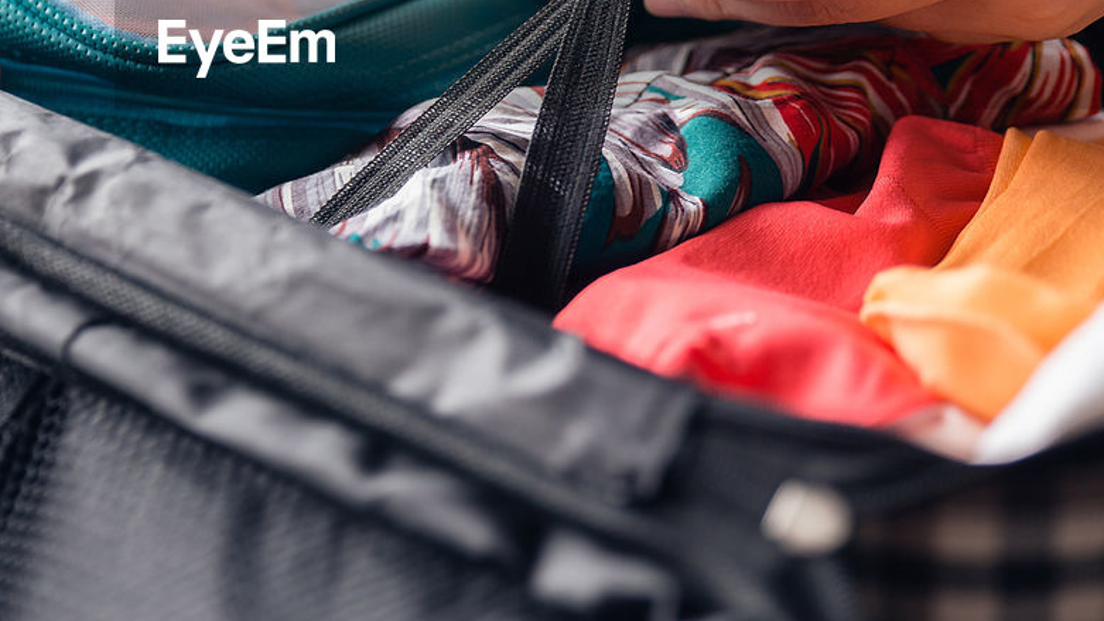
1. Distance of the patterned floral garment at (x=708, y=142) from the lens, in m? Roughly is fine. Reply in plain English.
It's roughly 0.63 meters from the lens.
